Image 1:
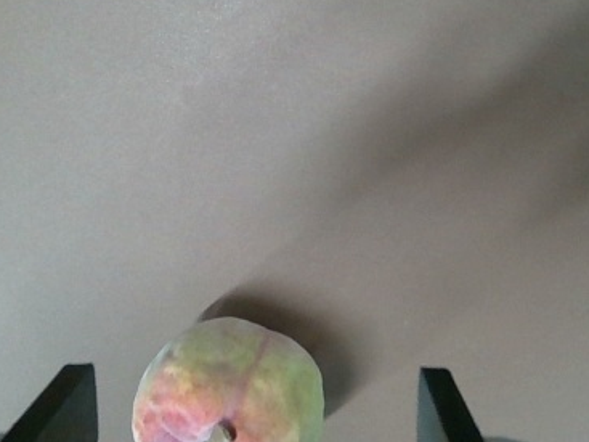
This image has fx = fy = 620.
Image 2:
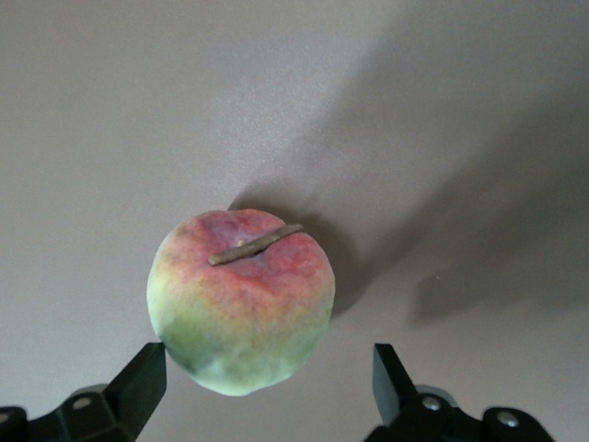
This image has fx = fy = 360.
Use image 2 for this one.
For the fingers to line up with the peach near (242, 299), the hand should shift one centimetre left.
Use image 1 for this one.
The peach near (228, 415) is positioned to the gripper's left.
